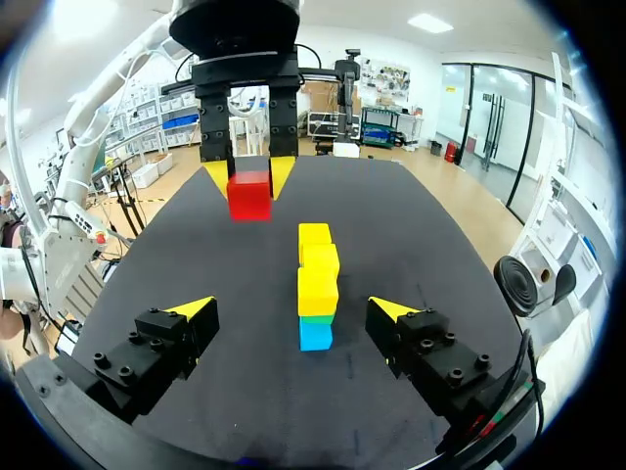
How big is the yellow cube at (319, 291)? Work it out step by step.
Actual size: about 3.0 cm
Endpoints: (297, 291), (337, 291)
Size in pixels = 337 - 297 = 40 px
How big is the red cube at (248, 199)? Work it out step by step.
Actual size: about 3.8 cm
Endpoints: (248, 171), (248, 220)
Size in pixels = 220 - 171 = 49 px
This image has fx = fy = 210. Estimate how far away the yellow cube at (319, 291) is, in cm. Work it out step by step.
Distance from the camera = focal length * actual size / size in pixels = 210 * 3.0 / 40 = 15.8 cm
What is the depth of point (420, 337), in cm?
5.9
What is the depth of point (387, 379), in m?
0.15
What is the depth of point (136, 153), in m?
3.50
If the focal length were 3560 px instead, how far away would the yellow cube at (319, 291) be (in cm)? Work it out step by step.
Distance from the camera = focal length * actual size / size in pixels = 3560 * 3.0 / 40 = 267.0 cm
